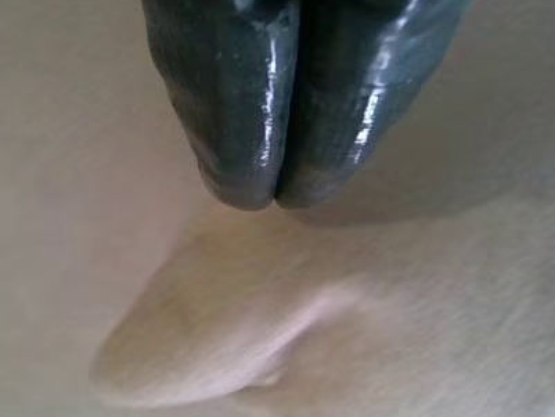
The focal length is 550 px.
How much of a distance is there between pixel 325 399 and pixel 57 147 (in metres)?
0.182

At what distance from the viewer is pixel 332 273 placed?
107 mm

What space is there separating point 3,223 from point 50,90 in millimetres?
89

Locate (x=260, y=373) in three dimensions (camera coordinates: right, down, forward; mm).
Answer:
(-4, 34, 114)

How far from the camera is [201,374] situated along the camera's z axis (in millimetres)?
113

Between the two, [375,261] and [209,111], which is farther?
[375,261]

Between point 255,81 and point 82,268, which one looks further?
point 82,268

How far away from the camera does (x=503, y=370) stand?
0.113 metres

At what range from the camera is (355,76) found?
2.52 inches

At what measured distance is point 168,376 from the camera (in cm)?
11.6

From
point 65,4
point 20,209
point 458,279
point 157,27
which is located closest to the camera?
point 157,27

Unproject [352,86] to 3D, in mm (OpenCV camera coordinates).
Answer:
(8, -14, 65)

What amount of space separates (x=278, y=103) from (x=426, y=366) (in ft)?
0.223

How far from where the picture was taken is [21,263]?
295 mm

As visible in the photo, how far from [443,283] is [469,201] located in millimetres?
16

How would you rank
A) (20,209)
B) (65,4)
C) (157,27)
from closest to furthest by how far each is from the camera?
(157,27), (65,4), (20,209)

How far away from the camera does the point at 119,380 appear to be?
11.7 cm

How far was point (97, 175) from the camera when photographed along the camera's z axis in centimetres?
24.9

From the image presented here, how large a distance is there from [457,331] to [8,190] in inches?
9.08

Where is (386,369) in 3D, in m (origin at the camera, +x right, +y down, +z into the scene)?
(0.021, 0.032, 0.110)

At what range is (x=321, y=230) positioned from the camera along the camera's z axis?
0.115 meters

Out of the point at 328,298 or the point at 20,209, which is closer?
the point at 328,298
